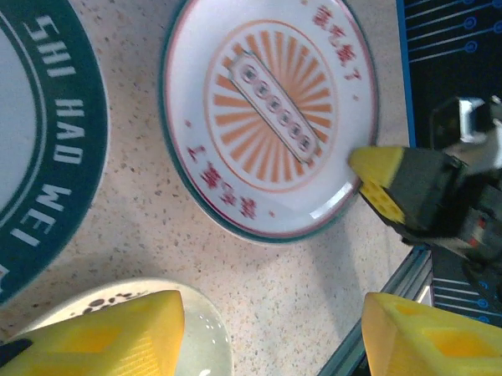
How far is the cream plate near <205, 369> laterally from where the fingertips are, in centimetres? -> left 4.6 centimetres
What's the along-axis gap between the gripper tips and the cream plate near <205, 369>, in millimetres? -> 74 millimetres
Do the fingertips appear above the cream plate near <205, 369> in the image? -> yes
